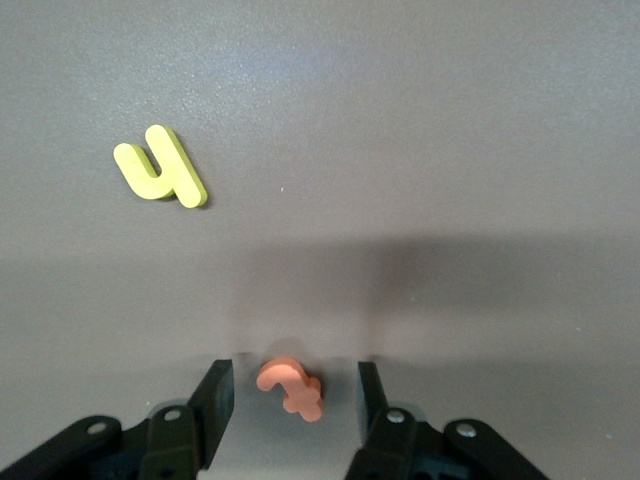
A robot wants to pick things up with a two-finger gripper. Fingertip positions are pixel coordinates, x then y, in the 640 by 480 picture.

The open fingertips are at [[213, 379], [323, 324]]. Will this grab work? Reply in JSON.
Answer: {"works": false, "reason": "slips"}

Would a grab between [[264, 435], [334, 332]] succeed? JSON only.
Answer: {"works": true}

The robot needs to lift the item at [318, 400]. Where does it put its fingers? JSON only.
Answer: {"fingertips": [[267, 416], [324, 350]]}

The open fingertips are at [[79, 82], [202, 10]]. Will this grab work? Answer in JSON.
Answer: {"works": false, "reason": "misses"}

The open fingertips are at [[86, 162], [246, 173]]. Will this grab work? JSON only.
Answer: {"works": true}

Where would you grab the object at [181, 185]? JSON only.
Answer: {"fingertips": [[116, 202], [216, 148]]}

